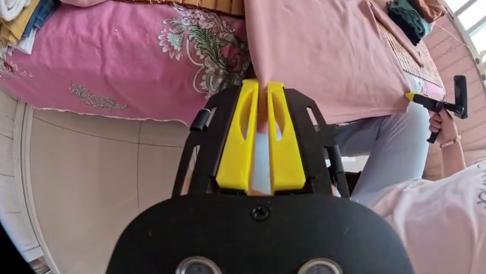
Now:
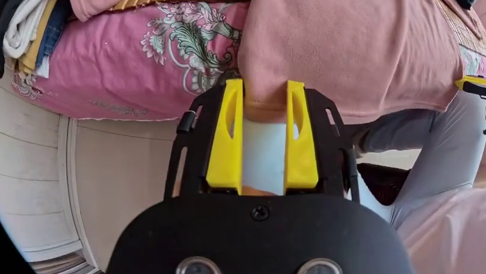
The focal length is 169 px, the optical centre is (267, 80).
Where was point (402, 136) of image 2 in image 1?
[352, 144]
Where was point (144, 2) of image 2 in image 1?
[160, 0]
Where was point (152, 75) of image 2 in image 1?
[162, 69]
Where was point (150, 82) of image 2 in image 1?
[158, 76]
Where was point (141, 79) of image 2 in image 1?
[149, 72]
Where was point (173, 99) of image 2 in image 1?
[174, 96]
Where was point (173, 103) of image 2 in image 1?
[170, 98]
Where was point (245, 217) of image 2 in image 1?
on the gripper
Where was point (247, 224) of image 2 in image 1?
on the gripper
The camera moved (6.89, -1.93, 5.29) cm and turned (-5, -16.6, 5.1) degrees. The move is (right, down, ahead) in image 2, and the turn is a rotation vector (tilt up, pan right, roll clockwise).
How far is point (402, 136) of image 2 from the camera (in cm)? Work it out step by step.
Same point in image 1: (352, 144)
Lens distortion: too large to triangulate
Estimated depth ≈ 45.8 cm
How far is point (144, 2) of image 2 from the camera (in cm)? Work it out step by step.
Same point in image 1: (160, 0)
Lens distortion: too large to triangulate
Estimated depth ≈ 19.7 cm
